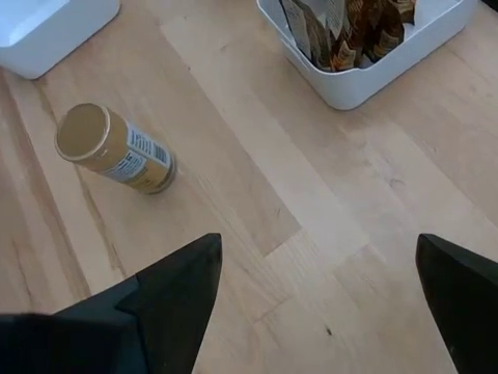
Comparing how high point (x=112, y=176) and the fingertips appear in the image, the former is higher.
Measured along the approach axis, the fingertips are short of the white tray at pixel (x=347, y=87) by 23.1 centimetres.
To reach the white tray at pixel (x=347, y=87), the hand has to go right.
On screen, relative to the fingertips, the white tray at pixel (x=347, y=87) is higher.
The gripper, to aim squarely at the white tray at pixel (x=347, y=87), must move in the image up.
